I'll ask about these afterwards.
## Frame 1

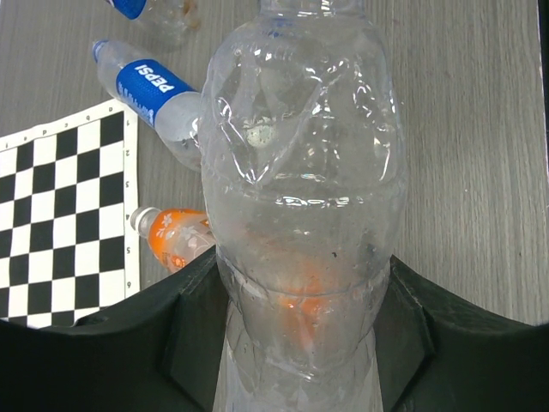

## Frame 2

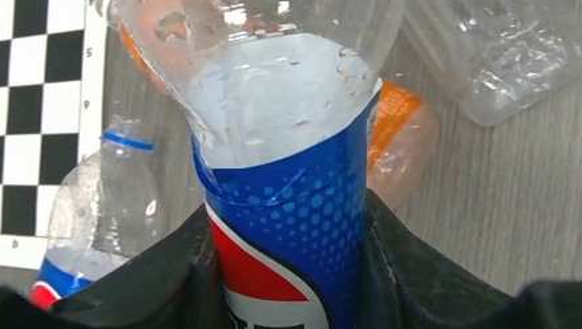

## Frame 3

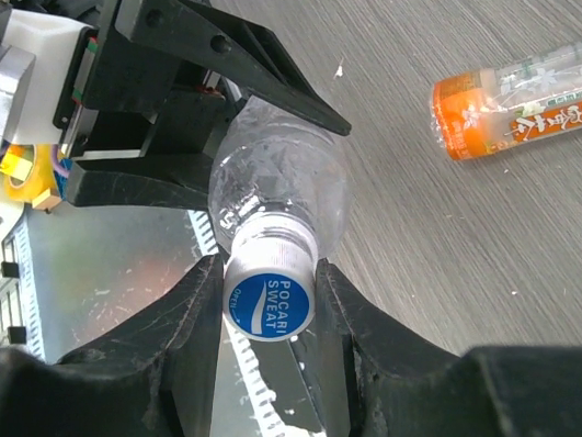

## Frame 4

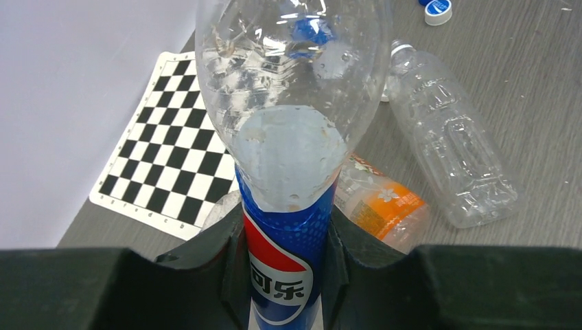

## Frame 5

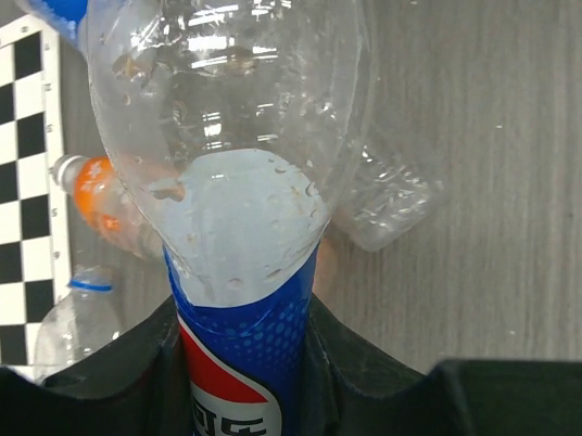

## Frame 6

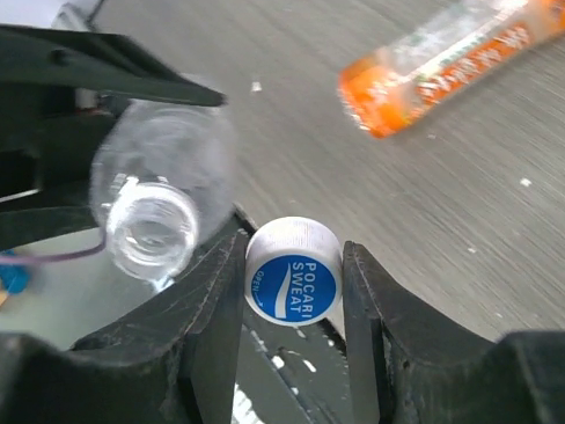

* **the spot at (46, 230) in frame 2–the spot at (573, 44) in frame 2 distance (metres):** 0.355
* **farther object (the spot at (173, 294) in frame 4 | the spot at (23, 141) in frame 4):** spot at (23, 141) in frame 4
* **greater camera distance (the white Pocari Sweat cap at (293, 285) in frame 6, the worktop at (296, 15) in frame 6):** worktop
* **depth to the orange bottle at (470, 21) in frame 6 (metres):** 0.324
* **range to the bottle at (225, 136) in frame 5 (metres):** 0.081
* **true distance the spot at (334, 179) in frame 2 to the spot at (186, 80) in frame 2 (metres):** 0.028
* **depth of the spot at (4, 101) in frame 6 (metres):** 0.240
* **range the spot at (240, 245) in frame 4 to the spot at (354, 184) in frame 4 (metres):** 0.179
